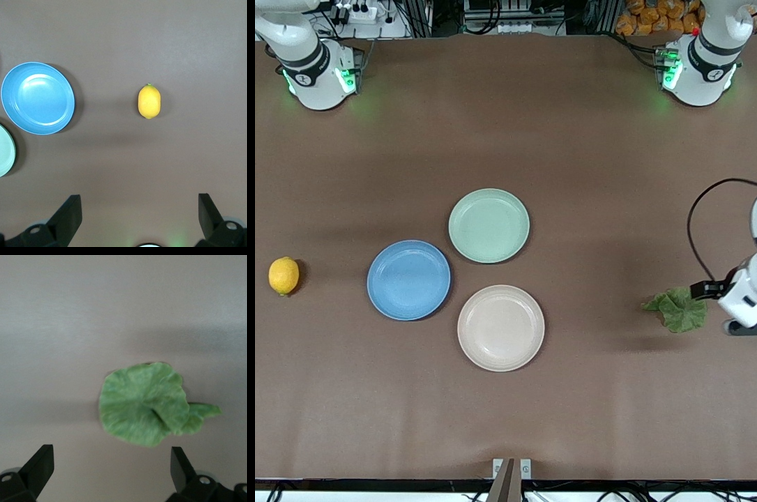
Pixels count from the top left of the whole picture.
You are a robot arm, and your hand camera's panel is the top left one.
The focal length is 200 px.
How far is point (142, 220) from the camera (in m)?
0.67
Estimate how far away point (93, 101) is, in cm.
57.5
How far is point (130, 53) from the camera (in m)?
0.54
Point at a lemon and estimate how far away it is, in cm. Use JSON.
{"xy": [149, 101], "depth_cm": 51.6}
